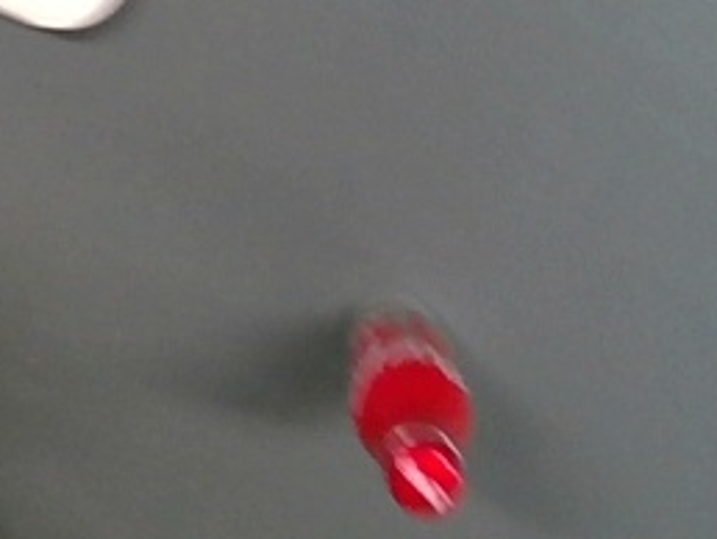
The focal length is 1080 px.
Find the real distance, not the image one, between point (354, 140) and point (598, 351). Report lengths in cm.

17.3 cm.

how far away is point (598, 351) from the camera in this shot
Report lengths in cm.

59.7 cm.

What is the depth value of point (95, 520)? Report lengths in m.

0.606 m.

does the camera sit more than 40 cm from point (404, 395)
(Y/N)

Y.

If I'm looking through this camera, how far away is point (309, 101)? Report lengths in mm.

564 mm.

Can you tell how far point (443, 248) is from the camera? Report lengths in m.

0.582 m.

